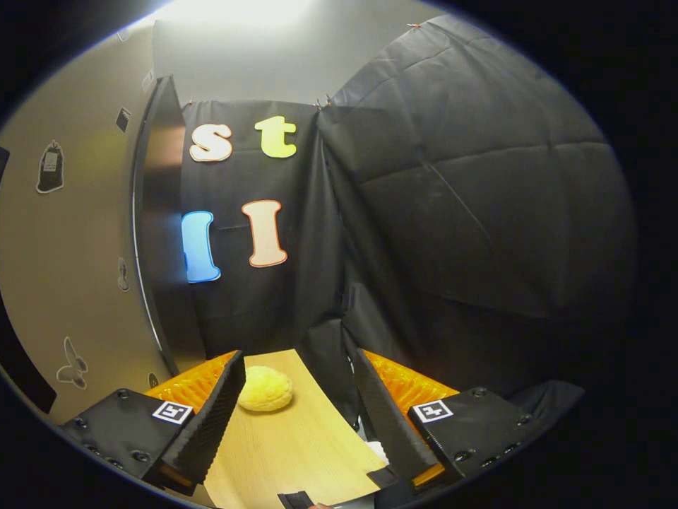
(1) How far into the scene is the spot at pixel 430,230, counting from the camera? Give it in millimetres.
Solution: 486 mm
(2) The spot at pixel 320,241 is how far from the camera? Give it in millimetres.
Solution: 857 mm
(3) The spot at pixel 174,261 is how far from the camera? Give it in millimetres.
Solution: 396 mm
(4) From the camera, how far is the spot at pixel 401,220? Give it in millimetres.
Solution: 565 mm
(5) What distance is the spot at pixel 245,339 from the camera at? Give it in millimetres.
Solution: 726 mm
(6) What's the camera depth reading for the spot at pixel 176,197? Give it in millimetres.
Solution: 428 mm
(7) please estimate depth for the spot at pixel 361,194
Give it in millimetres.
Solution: 689 mm
